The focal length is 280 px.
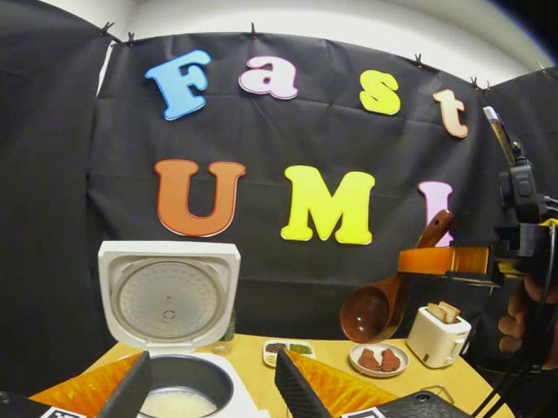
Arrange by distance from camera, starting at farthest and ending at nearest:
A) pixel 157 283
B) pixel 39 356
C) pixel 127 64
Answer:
1. pixel 127 64
2. pixel 39 356
3. pixel 157 283

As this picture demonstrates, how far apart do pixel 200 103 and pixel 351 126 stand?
56.0cm

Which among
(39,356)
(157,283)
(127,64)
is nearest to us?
(157,283)

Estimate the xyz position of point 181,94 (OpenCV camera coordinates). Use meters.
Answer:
(-0.340, -0.501, 0.883)

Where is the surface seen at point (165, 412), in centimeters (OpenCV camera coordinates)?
(-17.6, 40.1, 30.6)

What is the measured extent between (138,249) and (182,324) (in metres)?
0.18

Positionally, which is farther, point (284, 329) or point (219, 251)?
point (284, 329)

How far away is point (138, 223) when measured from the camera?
84.1cm

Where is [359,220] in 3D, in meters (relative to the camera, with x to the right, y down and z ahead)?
(0.289, 0.040, 0.934)

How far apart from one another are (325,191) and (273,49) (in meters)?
0.69

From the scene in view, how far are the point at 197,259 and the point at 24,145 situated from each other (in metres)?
0.71

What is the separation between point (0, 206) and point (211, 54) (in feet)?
3.19

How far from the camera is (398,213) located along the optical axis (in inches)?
37.01

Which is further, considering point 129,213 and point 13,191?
point 129,213

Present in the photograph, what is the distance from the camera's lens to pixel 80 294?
28.14 inches

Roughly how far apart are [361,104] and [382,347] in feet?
3.17

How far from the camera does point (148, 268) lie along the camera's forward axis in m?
0.36

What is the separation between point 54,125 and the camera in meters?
0.62

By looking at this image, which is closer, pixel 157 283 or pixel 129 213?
pixel 157 283

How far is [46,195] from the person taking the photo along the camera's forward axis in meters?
0.61

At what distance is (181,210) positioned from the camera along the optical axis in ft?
2.86

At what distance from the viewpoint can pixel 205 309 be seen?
417 mm

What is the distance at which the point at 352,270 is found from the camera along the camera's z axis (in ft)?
2.99
